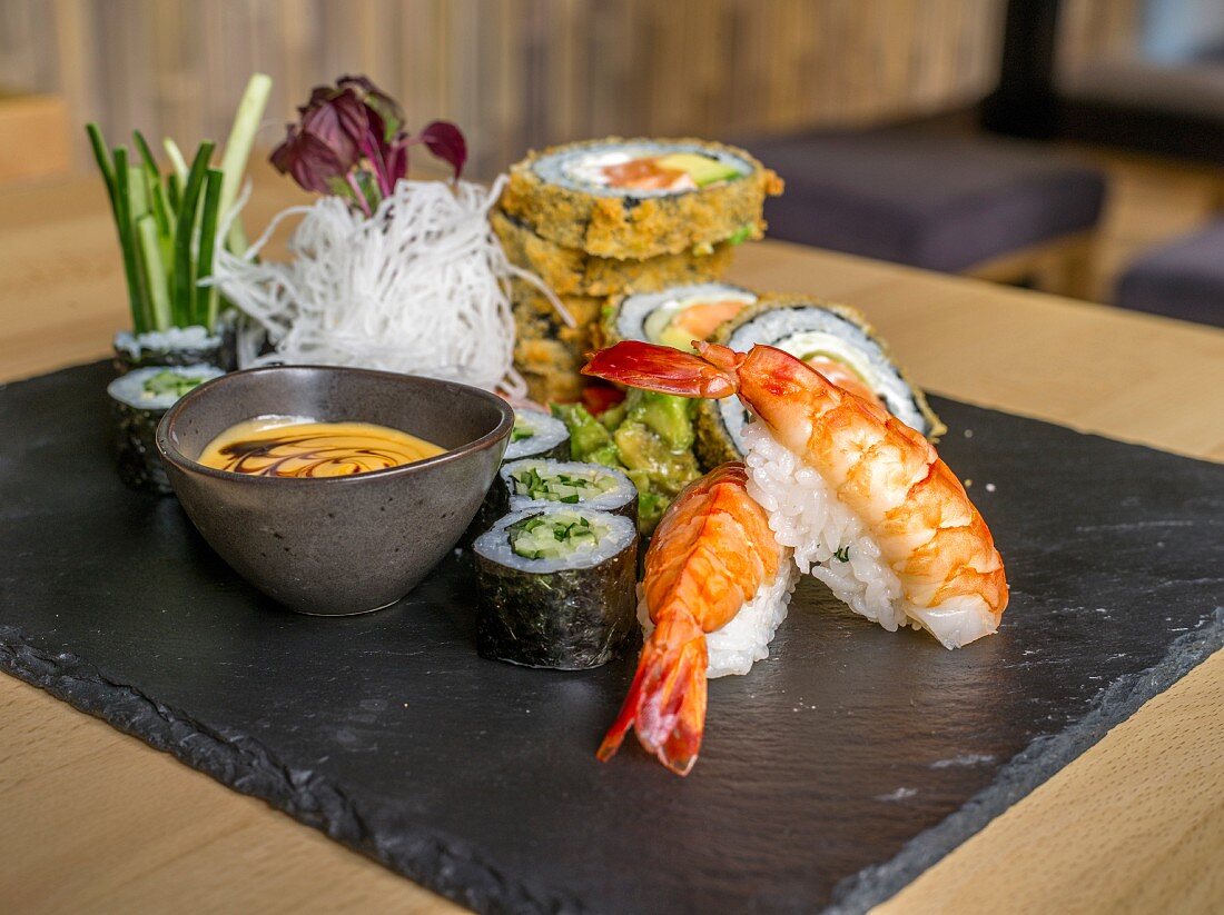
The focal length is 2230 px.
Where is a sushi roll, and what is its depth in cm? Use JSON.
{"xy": [640, 197], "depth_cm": 50.0}
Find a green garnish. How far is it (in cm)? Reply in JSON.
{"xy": [176, 218], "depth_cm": 51.1}
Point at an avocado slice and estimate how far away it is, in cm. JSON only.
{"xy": [699, 168], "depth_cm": 52.0}
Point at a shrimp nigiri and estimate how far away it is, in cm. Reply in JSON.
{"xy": [844, 488], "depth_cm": 41.3}
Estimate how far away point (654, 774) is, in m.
0.38
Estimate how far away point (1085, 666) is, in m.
0.42
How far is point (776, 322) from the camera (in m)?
0.49
